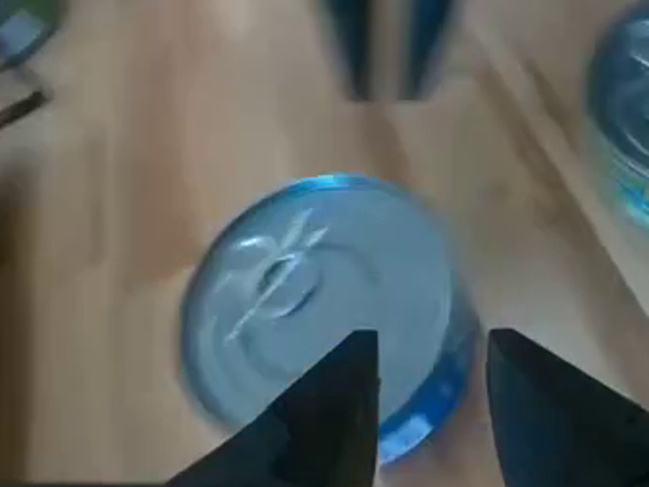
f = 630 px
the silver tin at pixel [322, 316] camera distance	0.175 m
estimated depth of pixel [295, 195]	0.199 m
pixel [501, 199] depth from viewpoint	0.208 m
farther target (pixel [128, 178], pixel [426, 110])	pixel [128, 178]
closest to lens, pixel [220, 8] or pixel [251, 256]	pixel [251, 256]
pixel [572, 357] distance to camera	0.174 m
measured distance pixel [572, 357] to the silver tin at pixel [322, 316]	0.073 m
